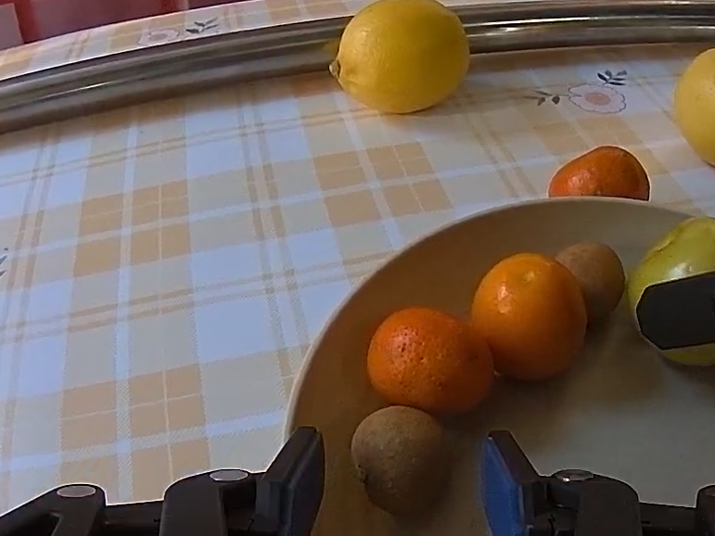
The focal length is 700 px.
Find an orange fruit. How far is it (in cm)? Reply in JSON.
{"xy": [527, 316], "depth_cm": 19.1}
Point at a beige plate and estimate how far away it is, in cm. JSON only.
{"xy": [644, 421], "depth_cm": 20.2}
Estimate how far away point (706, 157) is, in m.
0.291
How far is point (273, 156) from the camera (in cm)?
30.6
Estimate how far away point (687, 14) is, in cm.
37.8
